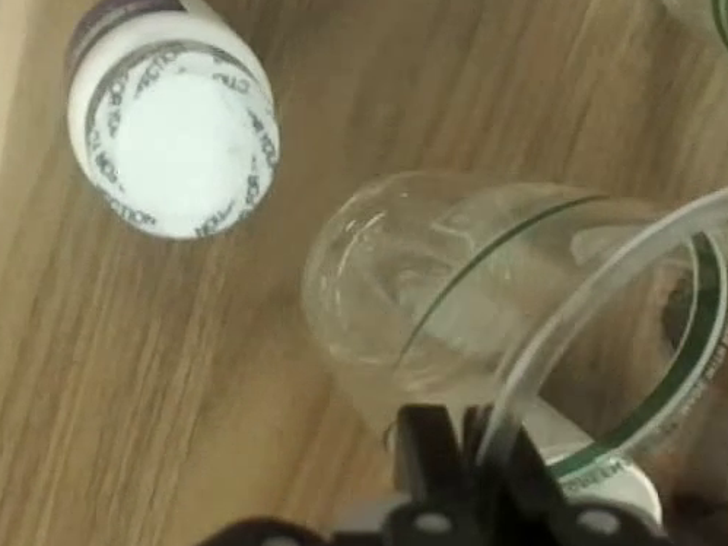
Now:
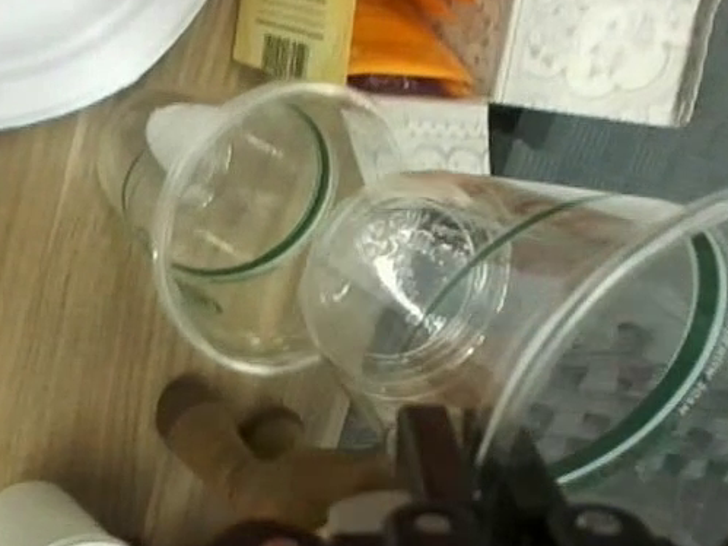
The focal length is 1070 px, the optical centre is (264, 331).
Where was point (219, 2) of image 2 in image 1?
out of view
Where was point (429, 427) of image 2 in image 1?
on the gripper
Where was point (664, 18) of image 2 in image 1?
out of view
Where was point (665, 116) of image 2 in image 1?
out of view
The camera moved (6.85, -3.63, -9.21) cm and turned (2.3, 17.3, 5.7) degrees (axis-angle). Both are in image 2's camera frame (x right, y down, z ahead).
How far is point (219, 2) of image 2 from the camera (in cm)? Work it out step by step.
Match in image 1: out of view, so can't triangulate
Estimated depth: about 41.7 cm
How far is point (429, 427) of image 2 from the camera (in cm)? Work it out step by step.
Match in image 1: it moves with the camera, so can't triangulate
Estimated depth: about 15.8 cm
